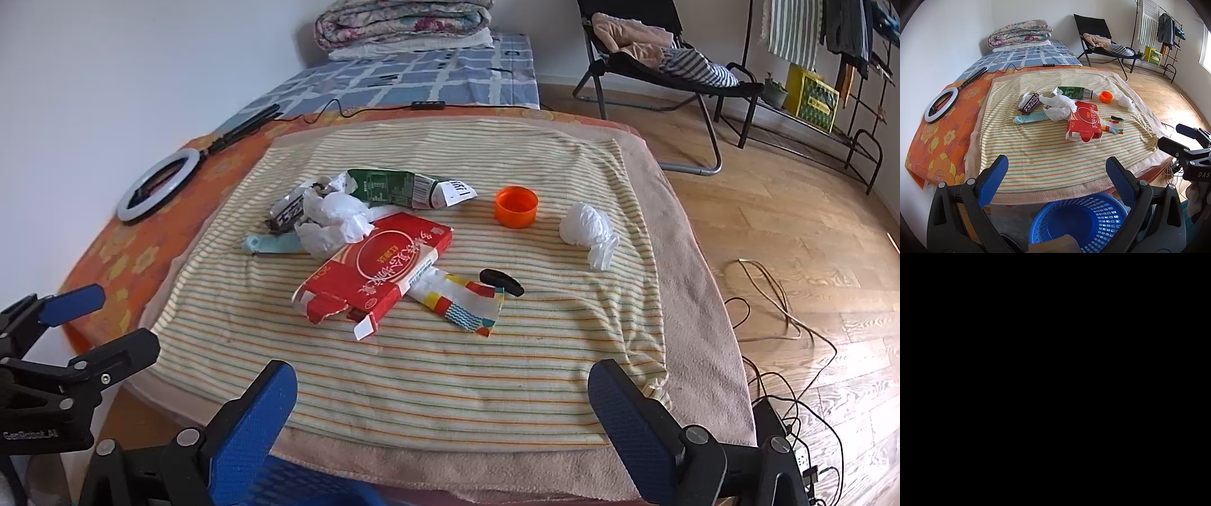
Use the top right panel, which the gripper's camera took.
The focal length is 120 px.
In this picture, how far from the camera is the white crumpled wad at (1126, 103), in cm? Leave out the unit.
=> 36.9
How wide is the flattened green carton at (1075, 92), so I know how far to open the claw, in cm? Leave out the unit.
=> 3.6
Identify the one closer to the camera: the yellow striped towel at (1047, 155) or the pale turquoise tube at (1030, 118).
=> yellow striped towel
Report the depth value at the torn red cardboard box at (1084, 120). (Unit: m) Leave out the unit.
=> 0.284
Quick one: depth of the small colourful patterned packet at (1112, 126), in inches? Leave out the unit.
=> 12.3
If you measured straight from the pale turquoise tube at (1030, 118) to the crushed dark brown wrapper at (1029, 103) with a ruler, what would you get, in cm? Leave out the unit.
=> 5.4
